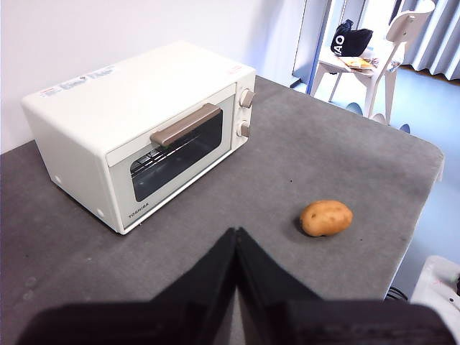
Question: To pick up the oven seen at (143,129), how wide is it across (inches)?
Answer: 10.5in.

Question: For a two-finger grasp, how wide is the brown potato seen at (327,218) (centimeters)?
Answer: 6.2cm.

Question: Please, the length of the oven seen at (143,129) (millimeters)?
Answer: 408mm.

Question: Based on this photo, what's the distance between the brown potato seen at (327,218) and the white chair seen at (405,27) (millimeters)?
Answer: 1495mm.

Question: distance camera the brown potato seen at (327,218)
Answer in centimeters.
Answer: 56.8cm.

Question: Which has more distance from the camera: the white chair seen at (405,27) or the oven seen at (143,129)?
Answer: The white chair.

